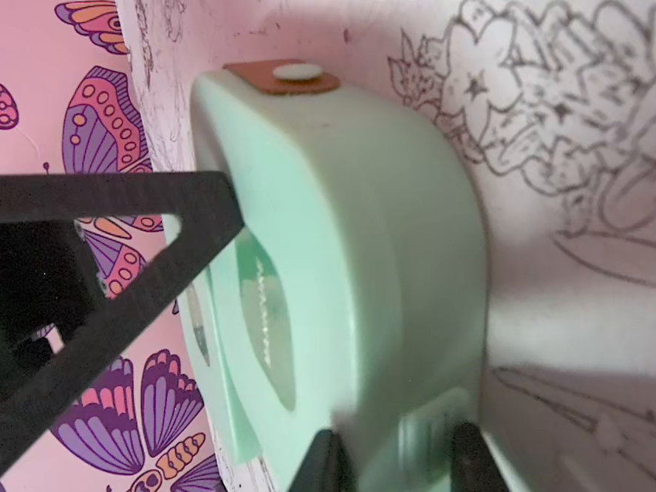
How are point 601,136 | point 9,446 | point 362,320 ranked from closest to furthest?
point 601,136 → point 362,320 → point 9,446

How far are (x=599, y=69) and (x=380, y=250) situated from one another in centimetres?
4.1

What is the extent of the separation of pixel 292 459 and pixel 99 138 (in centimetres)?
54.6

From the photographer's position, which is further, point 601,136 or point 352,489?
point 352,489

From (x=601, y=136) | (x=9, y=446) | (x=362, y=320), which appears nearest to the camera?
(x=601, y=136)

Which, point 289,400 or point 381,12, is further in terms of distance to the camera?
point 289,400

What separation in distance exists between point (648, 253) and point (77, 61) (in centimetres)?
64.6

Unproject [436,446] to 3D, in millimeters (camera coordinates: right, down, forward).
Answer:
(21, 34, 96)

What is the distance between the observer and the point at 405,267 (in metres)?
0.082

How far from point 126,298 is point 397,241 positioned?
0.074m

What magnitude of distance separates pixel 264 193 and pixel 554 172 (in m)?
0.061

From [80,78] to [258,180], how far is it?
567mm

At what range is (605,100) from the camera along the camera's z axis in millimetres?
58

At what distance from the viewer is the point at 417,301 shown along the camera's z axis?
8.4 cm

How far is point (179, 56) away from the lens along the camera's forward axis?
0.294m

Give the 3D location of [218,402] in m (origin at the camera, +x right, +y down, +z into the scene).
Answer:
(-0.047, 0.064, 0.246)

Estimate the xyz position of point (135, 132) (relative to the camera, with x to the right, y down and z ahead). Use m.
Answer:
(-0.221, -0.128, 0.609)

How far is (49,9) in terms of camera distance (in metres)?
0.573

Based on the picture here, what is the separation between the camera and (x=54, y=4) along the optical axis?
1.884ft

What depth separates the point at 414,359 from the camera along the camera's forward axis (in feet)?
0.286

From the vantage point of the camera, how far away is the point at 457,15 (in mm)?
78

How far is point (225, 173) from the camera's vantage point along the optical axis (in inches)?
5.50

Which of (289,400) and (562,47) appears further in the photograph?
(289,400)
